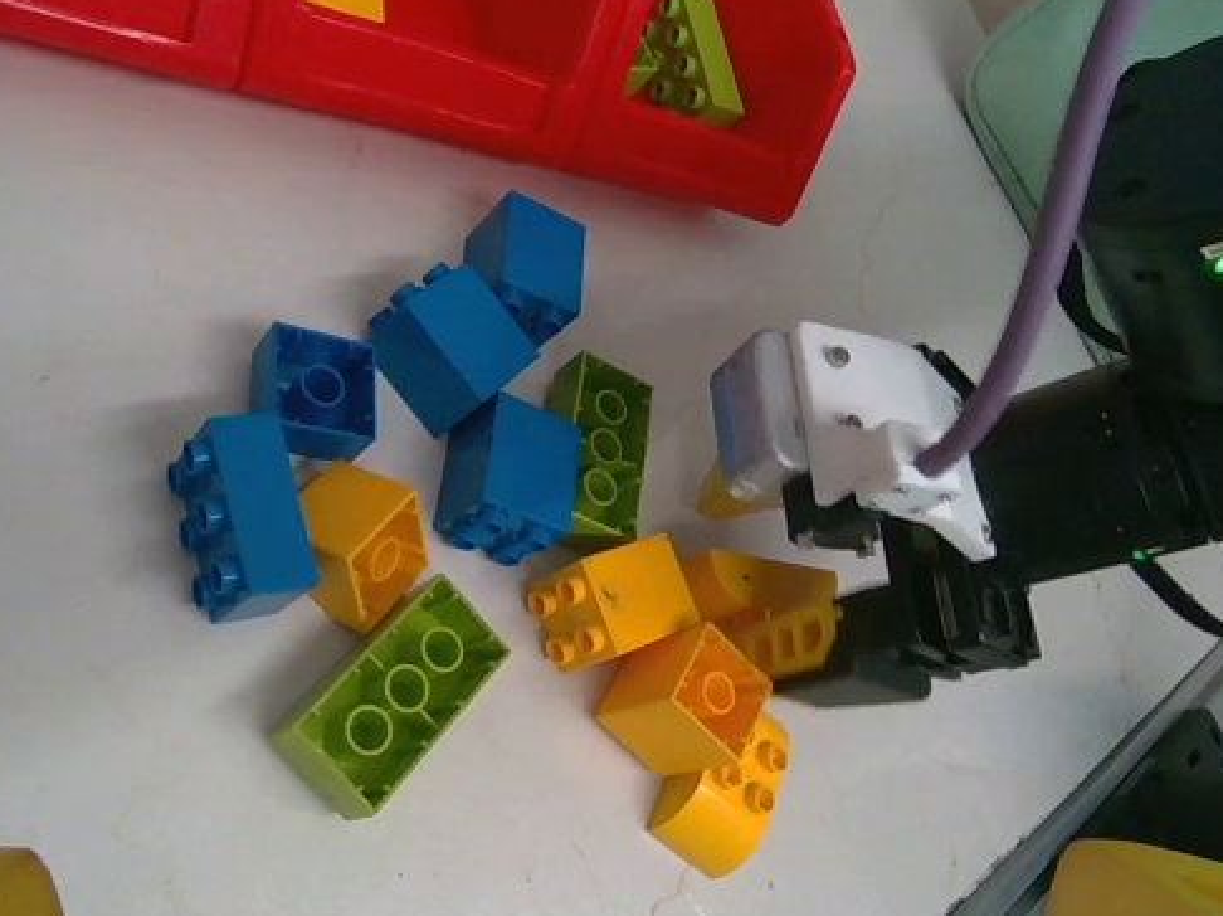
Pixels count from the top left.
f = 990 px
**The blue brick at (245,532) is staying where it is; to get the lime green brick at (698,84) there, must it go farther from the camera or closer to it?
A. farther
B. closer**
B. closer

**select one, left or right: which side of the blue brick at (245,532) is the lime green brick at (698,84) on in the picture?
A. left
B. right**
B. right

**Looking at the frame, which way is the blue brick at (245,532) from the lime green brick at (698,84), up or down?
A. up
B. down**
B. down

